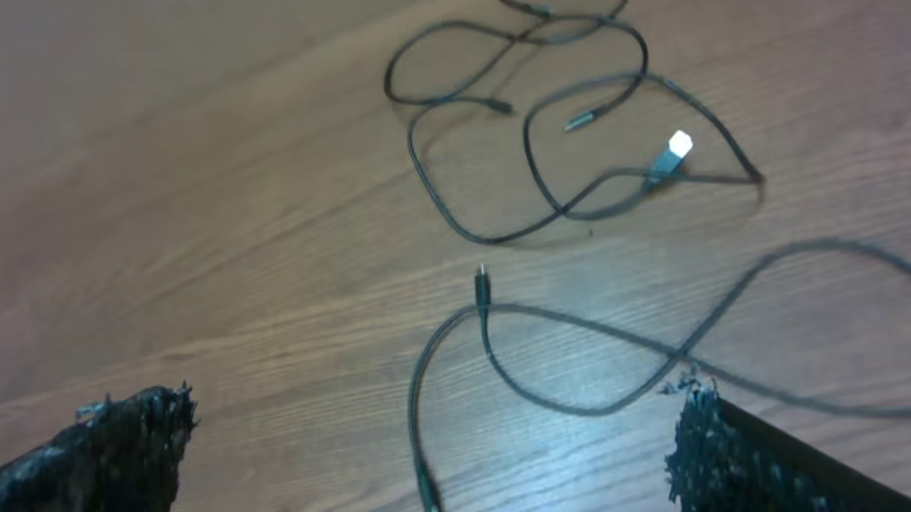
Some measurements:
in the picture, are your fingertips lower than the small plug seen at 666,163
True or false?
true

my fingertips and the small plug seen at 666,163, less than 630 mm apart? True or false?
true

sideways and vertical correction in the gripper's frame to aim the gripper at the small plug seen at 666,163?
right 177 mm; down 44 mm

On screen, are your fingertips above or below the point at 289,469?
above

